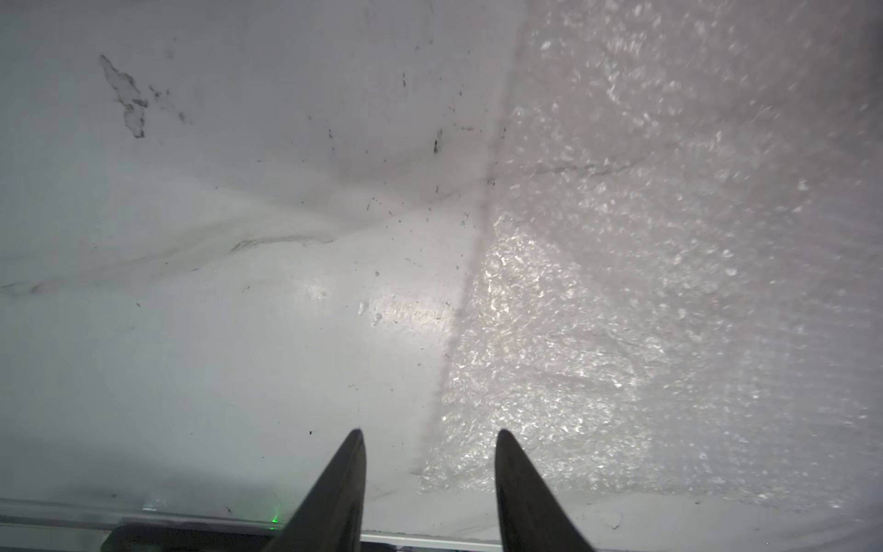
[INFO] the bubble wrap sheet located at (669,346) depth value (centimeters): 19.0
[INFO] fingertip-to-bubble wrap sheet located at (669,346) lateral offset (centimeters; positive means right): 14.4
